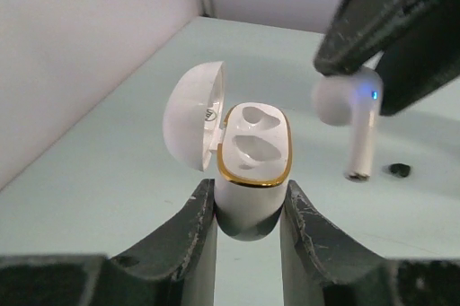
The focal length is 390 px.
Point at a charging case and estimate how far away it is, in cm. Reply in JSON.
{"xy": [245, 137], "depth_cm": 11.8}
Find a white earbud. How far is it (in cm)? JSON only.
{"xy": [346, 97], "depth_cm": 9.6}
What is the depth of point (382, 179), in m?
0.504
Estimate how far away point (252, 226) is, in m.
0.118
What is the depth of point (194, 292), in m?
0.074
